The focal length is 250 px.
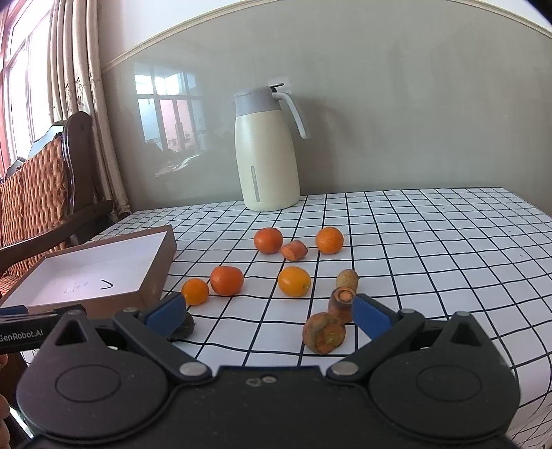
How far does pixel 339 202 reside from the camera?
1.786ft

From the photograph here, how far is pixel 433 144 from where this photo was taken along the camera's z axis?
524 mm

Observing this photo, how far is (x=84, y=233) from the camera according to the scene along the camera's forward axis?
25.59 inches

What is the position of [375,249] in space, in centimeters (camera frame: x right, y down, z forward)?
(14.9, 2.2, 34.2)

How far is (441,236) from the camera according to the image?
33.5 cm

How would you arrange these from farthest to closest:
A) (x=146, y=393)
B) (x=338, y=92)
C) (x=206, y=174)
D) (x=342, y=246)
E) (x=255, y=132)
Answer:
(x=206, y=174), (x=338, y=92), (x=255, y=132), (x=342, y=246), (x=146, y=393)

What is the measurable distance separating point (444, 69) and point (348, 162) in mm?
377

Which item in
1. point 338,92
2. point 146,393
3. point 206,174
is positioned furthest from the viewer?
point 206,174

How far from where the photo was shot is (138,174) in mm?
770

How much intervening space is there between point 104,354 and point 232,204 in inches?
24.30

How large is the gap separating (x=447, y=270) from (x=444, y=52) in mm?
575

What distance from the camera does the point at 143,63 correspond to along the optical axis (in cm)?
61.2

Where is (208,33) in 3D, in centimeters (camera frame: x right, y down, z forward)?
(-17.1, -55.9, 54.1)

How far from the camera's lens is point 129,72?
2.071ft

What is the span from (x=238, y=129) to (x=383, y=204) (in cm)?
34.6

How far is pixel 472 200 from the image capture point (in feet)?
1.437

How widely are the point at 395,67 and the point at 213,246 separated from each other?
1.929 ft

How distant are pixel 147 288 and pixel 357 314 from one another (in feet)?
0.800

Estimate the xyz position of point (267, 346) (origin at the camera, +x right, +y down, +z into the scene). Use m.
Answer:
(-0.003, 0.101, 0.217)

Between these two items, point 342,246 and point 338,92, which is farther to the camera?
point 338,92

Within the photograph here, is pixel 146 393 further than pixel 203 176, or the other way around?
pixel 203 176

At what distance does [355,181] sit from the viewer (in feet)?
2.017
